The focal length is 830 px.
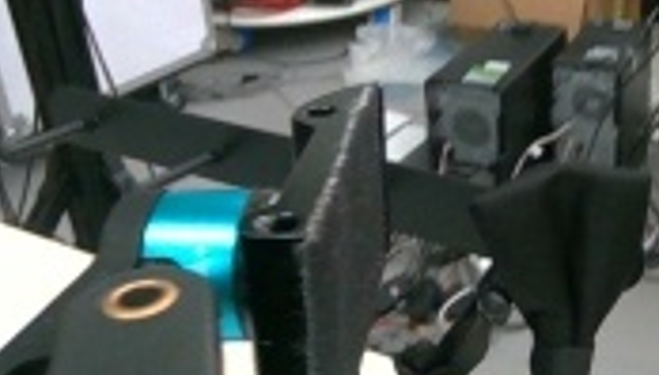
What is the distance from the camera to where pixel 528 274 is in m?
0.198

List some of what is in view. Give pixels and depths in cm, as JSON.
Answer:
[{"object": "black cloth", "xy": [539, 346], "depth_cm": 20.7}]

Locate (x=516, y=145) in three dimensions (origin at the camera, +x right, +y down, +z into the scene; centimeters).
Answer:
(38.3, -8.4, 163.9)

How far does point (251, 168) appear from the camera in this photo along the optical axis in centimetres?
29.8

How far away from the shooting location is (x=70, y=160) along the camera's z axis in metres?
1.477

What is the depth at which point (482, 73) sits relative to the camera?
1.609 m

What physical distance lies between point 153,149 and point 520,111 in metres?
1.395

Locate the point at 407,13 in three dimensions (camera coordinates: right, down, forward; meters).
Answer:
(0.302, -0.668, 3.115)

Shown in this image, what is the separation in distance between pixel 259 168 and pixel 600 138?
1.527 m

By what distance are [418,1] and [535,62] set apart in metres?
1.631

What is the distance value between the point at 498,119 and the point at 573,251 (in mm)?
1397

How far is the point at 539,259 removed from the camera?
19.8cm

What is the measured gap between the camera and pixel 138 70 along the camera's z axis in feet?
7.928

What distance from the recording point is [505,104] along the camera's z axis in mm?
1563

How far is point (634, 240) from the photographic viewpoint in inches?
7.96
